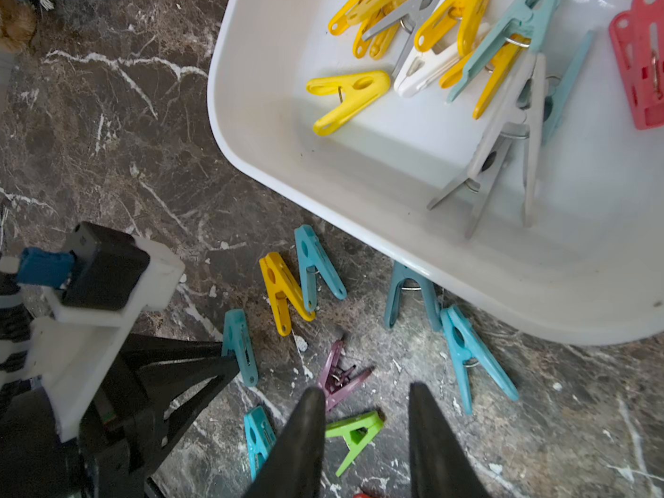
Do I correct left or right to get aligned with the white storage box near [256, 146]?

Hmm, left.

Estimate how far from the lens the white storage box near [256, 146] is.

19.7 cm.

Please tell me how far I should go up or down in the end effector's frame to center on the white storage box near [256, 146].

Estimate: 3.9 cm up.

